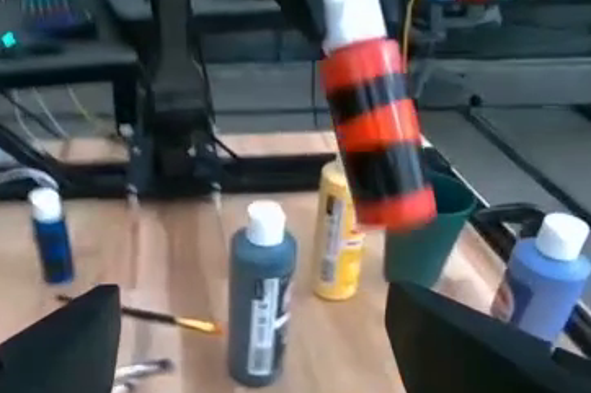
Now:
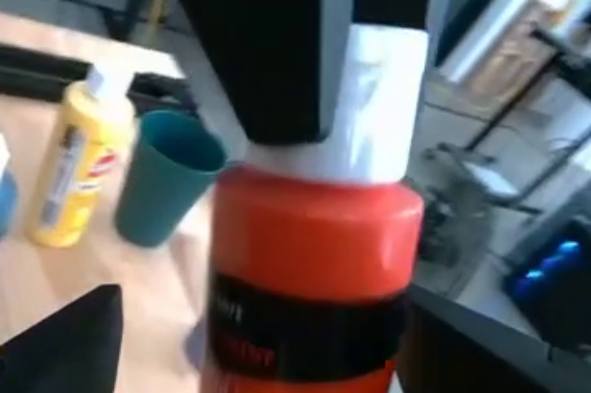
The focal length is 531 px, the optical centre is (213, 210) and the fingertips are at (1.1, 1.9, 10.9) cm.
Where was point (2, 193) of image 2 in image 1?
[286, 243]
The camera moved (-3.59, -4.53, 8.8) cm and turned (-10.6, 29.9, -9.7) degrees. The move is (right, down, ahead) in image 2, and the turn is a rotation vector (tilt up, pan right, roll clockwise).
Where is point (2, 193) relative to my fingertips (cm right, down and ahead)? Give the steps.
In image 1: (286, 243)
Lens distortion: small
Without the rotation = (286, 243) rotated by (10.6, -29.9, 9.7) degrees = (0, 129)
Parallax in y = 129 - 193 = -64 px
Pixels from centre = 129 - 210 = -81 px
Depth = (focal length * move down - pixels from centre * move ahead) / parallax = (531 * (-4.53) - (-81) * 8.8) / (-64) = (-2405.43 - (-712.8)) / (-64) = -1692.63 / (-64) = 26.4 cm
Right of the camera = (x - centre x) * depth / focal length = (2 - 213) * 26.4 / 531 = -10.5 cm
Down from the camera = (y - centre y) * depth / focal length = (193 - 210) * 26.4 / 531 = -0.8 cm
From the fingertips = (right, down, depth) - fingertips = (-10.5, -0.8, 26.4) - (1.1, 1.9, 10.9) = (-11.6, -2.7, 15.5) cm
Would closing now pinch that exact spot? no
